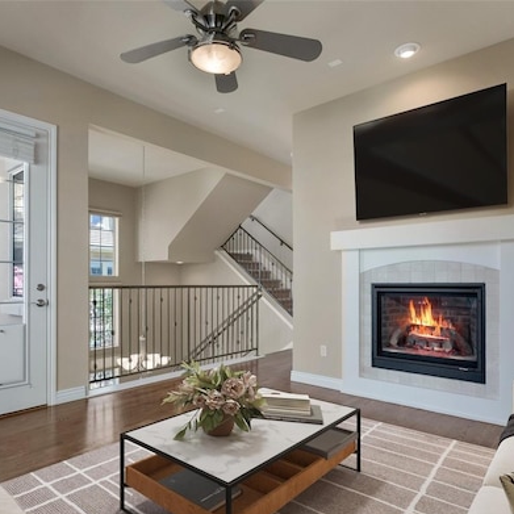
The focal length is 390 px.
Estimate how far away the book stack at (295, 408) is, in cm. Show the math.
Edge pixels: (262, 404), (322, 411)
True size ≈ 31.9 cm
Size in the image = √((322 − 262)² + (411 − 404)²) = 60 px
Distance from the camera = focal length × true size / size in the image = 390 × 31.9 / 60 = 207.3 cm
